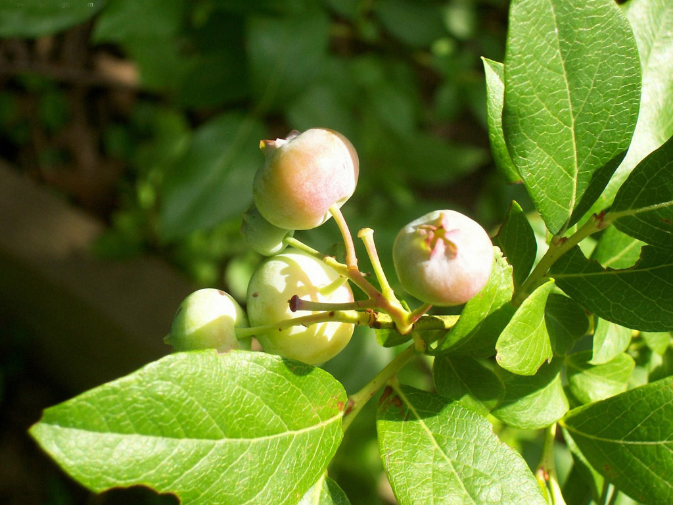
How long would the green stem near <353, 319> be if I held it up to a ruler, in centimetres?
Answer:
approx. 2.7 cm
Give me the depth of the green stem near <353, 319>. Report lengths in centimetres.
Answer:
approx. 10.6 cm
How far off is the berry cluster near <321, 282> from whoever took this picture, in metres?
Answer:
approx. 0.113 m
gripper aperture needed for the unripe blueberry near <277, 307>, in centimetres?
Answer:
approx. 1.3 cm
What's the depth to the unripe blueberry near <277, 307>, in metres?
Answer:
approx. 0.110 m
